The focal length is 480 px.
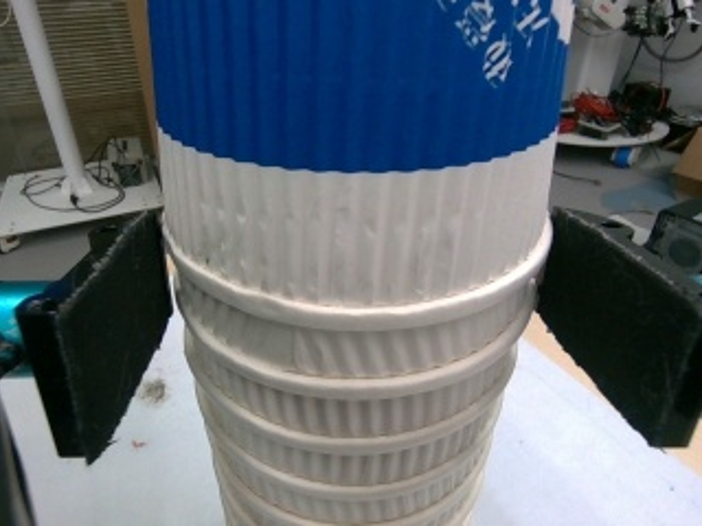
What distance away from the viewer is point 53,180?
213.0cm

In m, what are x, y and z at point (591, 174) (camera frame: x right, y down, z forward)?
(1.248, -0.464, 2.577)

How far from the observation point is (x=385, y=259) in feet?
0.202

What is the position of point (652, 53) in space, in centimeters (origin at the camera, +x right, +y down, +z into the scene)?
(188.1, -131.4, 311.3)

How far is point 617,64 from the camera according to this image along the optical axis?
3.064 metres

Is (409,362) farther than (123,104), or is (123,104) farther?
(123,104)

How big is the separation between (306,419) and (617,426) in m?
0.402

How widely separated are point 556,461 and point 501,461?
0.132 feet

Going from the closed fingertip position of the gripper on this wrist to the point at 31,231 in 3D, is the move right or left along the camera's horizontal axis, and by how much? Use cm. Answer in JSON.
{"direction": "left", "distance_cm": 123.9}

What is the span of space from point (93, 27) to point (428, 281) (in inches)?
104.17

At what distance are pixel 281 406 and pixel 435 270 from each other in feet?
0.110

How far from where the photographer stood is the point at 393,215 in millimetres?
59

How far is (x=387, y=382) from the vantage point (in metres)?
0.071

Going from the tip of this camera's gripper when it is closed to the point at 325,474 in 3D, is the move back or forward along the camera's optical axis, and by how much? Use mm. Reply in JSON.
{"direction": "back", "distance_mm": 29}

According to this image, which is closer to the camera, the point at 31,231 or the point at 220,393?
the point at 220,393

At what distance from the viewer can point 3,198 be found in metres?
1.970

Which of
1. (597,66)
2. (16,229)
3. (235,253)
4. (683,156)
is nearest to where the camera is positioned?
(235,253)

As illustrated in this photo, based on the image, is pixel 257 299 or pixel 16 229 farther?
pixel 16 229

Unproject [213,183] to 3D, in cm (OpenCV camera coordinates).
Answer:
(-1.8, -1.1, 6.1)

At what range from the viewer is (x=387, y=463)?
8.3 centimetres

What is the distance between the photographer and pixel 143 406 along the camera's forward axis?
0.394 m

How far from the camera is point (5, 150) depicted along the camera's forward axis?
2.202 metres

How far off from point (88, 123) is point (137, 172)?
48.7cm

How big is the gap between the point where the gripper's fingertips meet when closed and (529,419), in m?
0.343

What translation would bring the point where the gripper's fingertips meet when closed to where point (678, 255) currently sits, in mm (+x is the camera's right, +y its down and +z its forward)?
(915, -28, 1287)

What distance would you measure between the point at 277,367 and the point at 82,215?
2066 millimetres

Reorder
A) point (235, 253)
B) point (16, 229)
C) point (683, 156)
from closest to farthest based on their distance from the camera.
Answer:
point (235, 253)
point (16, 229)
point (683, 156)
